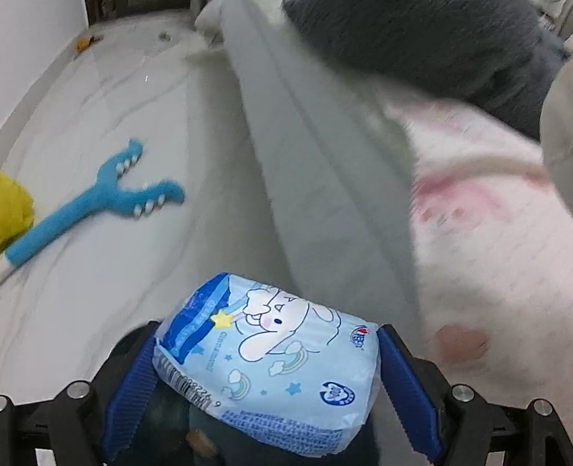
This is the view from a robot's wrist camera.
Work out how far the point at [439, 236] is from the camera's viewpoint. I need it in centimetres. Leave out the unit.

16.7

Roughly how far is the point at [160, 152] from the point at [182, 20] in the actual scene? I need it in centimetres. Leave out the unit.

135.5

What's the depth of the point at [331, 218] in this frame? I need it in centimetres. Leave out the unit.

27.7

For this image, determine the depth of the point at [182, 20]. I need it in centimetres. Leave out the unit.

154.2

Where along the depth axis is the point at [96, 83], counting from the camera? I need it in centimetres. Leave out the unit.

104.2

distance from camera to the point at [204, 342]? I need it in centimetres. Leave out the unit.

10.0

Distance of the point at [107, 275] from the lens? I need it in centimetres. Leave out the unit.

56.2

At what distance from the camera does the point at [160, 152] appear? I need it in centimetres. Leave out the unit.

79.0

